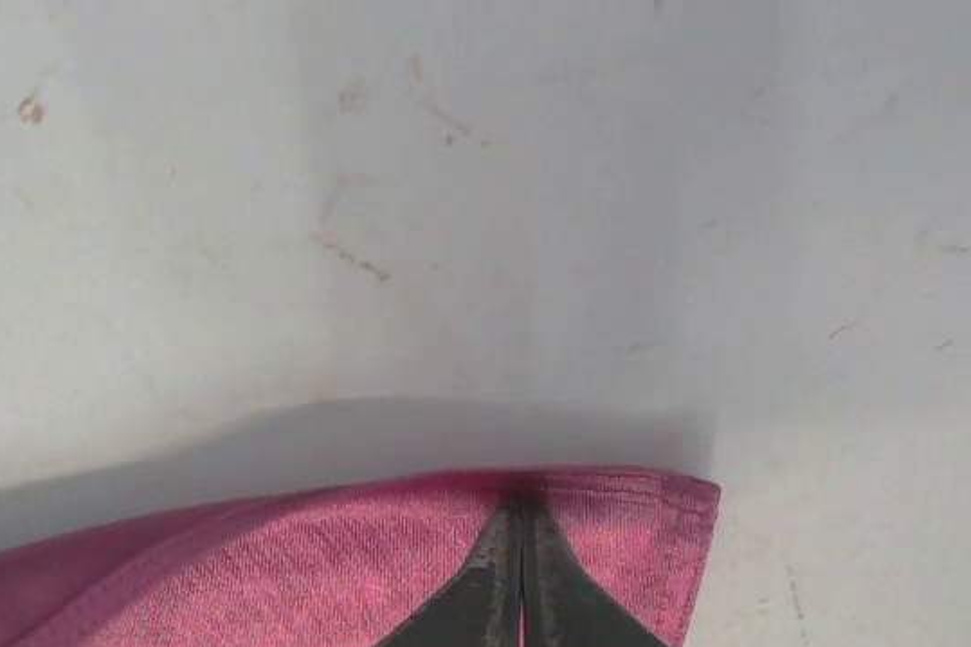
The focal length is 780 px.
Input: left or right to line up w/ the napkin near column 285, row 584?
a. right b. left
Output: b
